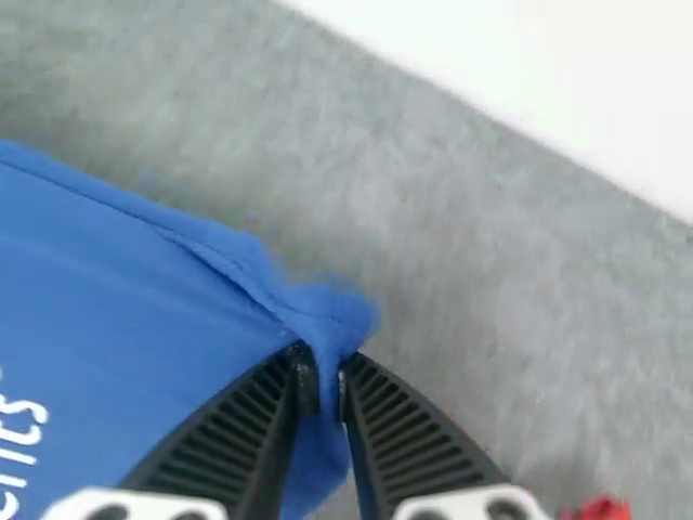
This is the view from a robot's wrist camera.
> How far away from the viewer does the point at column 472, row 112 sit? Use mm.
314
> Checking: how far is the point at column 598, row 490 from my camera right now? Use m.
0.270
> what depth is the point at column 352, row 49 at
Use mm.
292
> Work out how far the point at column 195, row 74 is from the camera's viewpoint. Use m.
0.250
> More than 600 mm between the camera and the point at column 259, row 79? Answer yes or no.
No.
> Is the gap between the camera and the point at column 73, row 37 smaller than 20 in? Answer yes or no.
Yes.
